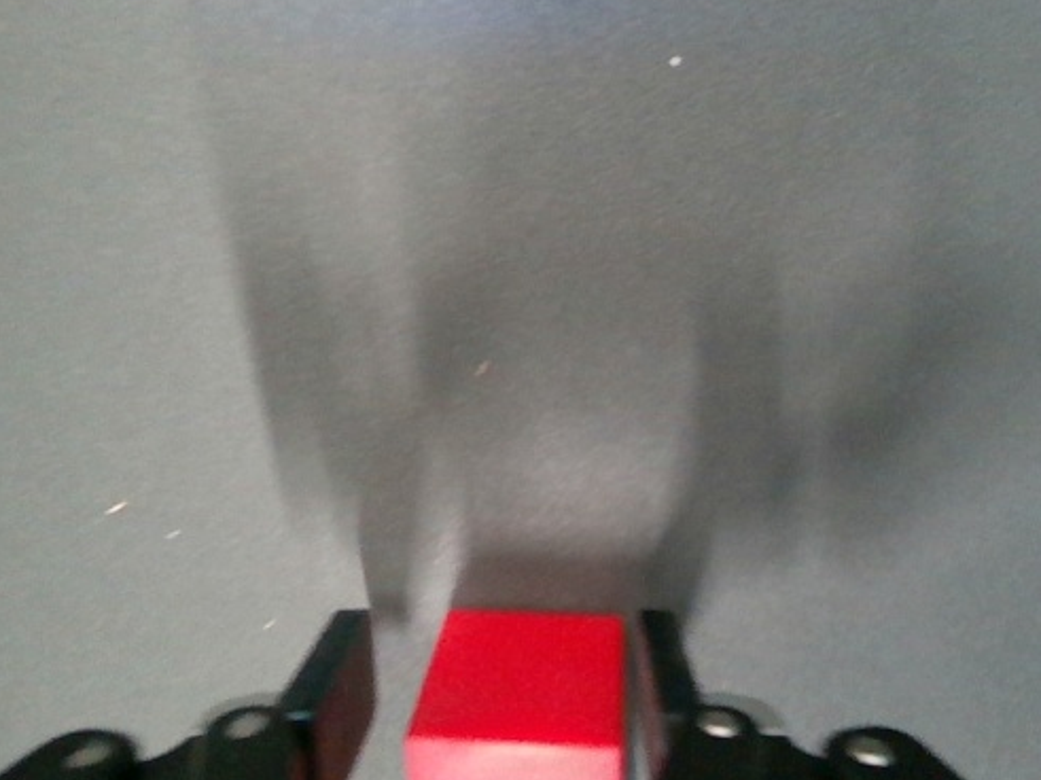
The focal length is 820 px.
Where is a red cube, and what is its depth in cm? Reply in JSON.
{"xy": [518, 749], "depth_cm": 13.0}
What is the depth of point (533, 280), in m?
0.140
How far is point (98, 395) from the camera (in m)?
0.152
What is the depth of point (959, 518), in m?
0.148
